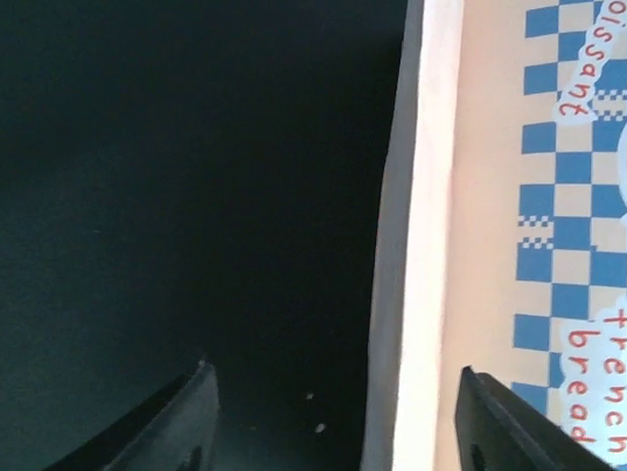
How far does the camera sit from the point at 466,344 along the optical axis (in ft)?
0.533

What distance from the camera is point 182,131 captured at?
0.670ft

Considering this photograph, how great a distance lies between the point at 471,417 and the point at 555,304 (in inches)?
3.30

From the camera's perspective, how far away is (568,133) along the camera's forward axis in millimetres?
159

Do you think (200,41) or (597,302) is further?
(200,41)

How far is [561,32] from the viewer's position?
6.55 inches

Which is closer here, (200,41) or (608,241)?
(608,241)

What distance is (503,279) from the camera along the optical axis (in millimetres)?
160

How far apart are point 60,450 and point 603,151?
0.225 meters

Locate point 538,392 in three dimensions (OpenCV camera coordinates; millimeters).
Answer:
(76, 53, 150)

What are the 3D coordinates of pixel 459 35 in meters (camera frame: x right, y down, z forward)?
(0.058, -0.079, 0.179)

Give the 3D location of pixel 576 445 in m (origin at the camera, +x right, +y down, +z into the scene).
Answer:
(0.036, 0.029, 0.060)

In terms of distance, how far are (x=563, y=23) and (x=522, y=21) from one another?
0.015m

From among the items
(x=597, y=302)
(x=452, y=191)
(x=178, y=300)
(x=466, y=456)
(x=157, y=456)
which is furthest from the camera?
(x=178, y=300)

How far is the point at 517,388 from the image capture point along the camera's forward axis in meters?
0.152

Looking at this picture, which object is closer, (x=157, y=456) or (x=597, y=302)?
(x=157, y=456)

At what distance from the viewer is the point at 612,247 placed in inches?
5.85

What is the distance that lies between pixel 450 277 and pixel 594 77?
0.292ft

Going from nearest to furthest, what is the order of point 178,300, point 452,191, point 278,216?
point 452,191 < point 178,300 < point 278,216

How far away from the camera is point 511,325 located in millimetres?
156

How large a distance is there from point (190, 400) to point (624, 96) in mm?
170

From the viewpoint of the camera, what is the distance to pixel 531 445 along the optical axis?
0.203ft

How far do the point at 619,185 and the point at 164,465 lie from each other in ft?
0.523
